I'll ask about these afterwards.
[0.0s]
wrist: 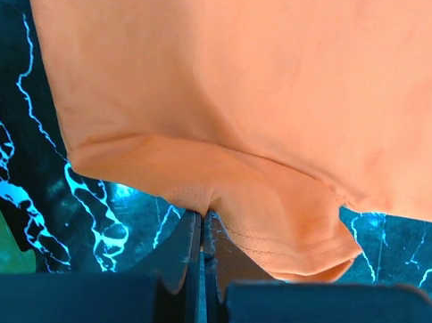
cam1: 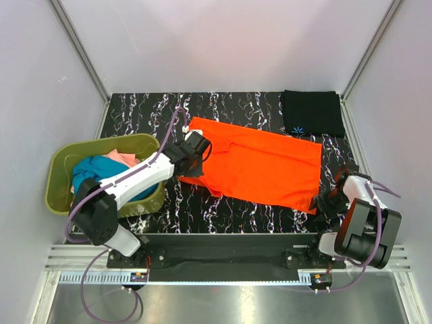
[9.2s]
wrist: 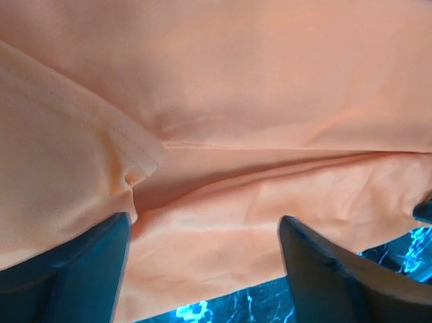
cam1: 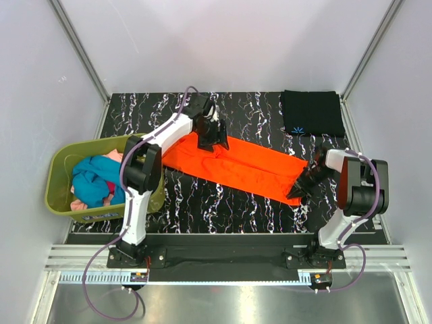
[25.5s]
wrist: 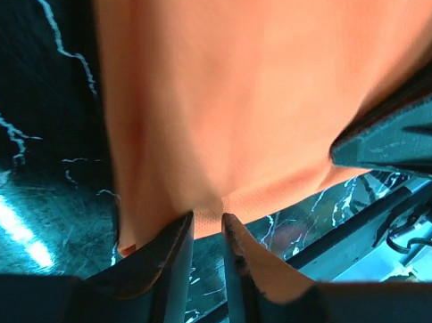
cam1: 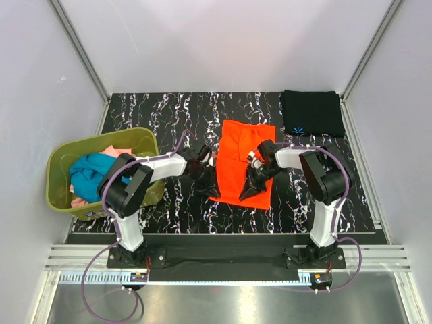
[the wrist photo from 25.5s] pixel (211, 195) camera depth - 5.7 inches
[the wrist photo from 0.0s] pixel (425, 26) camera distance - 8.5 inches
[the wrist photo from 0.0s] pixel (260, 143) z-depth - 9.1 inches
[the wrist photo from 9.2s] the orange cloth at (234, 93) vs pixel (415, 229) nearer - The orange cloth at (234, 93)
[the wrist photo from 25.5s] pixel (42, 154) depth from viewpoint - 3.7 inches
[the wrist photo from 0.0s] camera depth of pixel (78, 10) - 7.7 inches
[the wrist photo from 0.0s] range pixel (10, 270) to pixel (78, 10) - 6.6 inches
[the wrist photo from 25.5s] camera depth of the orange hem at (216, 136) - 5.0 inches
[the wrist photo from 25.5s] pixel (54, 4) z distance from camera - 2.8 inches
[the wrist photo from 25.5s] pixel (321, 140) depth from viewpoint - 6.6 inches
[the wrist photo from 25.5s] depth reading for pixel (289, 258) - 12.1 inches
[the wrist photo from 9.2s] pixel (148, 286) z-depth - 8.9 inches
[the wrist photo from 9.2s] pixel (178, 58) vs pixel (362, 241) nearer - Pixel (178, 58)
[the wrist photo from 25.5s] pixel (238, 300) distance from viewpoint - 3.6 inches
